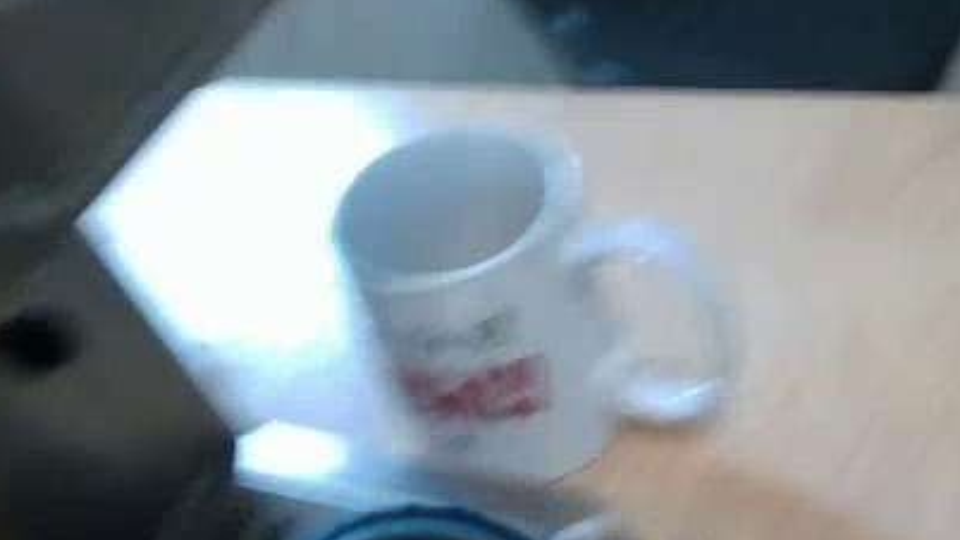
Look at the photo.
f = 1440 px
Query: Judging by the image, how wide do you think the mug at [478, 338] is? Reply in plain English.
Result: Just about 3.6 inches.
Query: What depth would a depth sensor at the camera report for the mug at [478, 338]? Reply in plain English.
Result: It's about 16.8 inches away.
